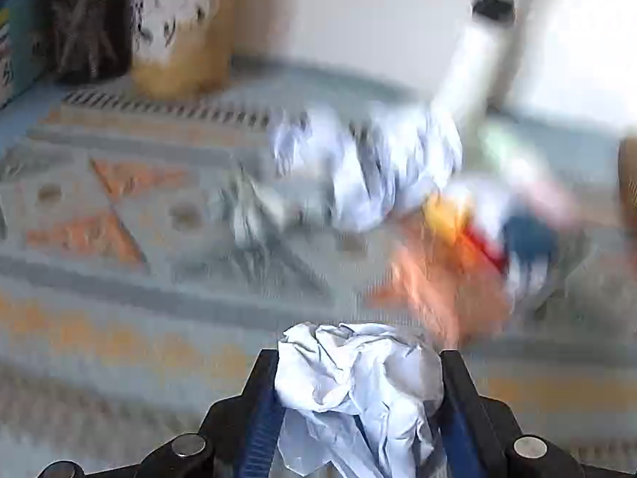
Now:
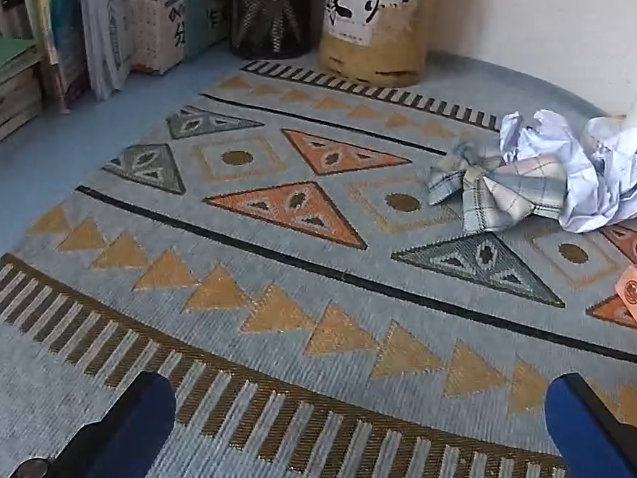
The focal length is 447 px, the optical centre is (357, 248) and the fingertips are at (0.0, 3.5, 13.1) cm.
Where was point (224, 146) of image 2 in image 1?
[40, 186]
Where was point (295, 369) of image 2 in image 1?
[92, 380]
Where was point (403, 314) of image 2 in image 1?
[177, 322]
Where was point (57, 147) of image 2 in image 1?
out of view
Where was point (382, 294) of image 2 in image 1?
[161, 307]
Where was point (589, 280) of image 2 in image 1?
[364, 270]
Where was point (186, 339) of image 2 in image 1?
[12, 365]
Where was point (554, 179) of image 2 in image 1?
[320, 187]
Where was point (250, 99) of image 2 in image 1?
[65, 134]
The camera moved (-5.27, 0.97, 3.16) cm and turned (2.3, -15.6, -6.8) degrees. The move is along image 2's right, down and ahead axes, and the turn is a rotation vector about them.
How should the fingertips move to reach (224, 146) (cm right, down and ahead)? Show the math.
Same point in image 1: (40, 186)
Lens distortion: too large to triangulate
Depth by eye ≈ 26.1 cm
Right of the camera ≈ -8.2 cm
Down from the camera ≈ -6.3 cm
From the fingertips = (right, down, depth) - fingertips = (-8.2, -6.3, 26.1) - (0.0, 3.5, 13.1) = (-8.2, -9.8, 13.0) cm
Between the fingers? no
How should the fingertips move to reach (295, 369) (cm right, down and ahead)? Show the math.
Same point in image 1: (92, 380)
Lens distortion: too large to triangulate
Depth by eye ≈ 15.9 cm
Right of the camera = (x - centre x) × depth / focal length = (295 - 357) × 15.9 / 447 = -2.2 cm
Down from the camera = (y - centre y) × depth / focal length = (369 - 248) × 15.9 / 447 = 4.3 cm
From the fingertips = (right, down, depth) - fingertips = (-2.2, 4.3, 15.9) - (0.0, 3.5, 13.1) = (-2.2, 0.8, 2.8) cm
Between the fingers? no
